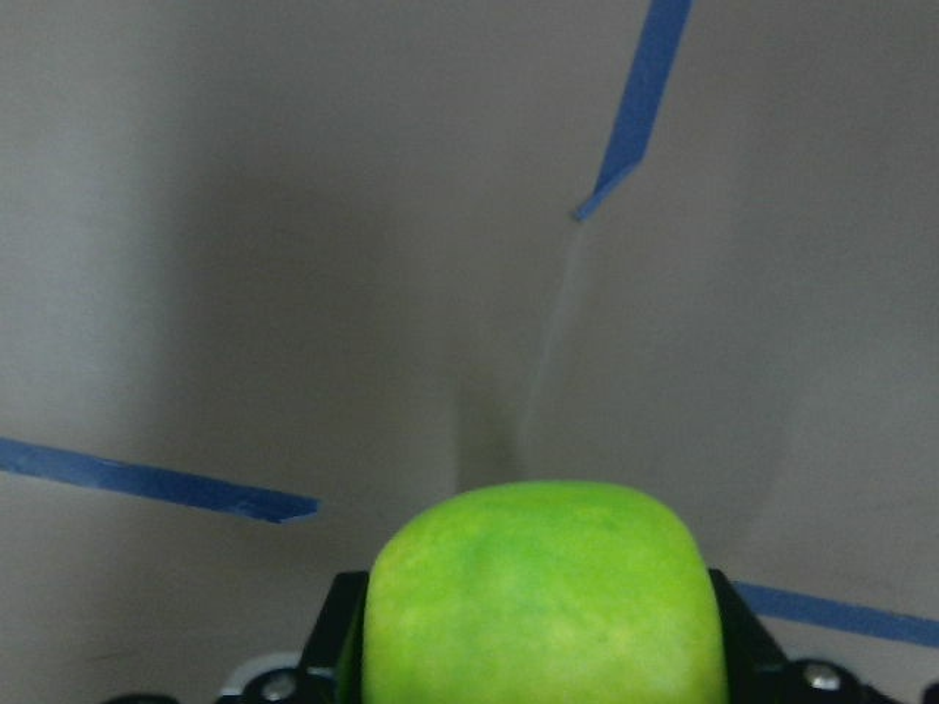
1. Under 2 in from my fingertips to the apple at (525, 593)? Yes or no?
Yes.
